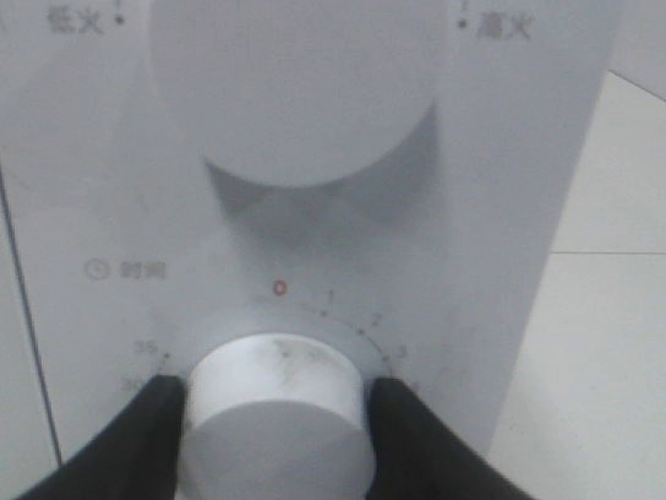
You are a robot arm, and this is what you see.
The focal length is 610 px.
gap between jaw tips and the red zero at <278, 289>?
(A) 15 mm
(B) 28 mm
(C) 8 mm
B
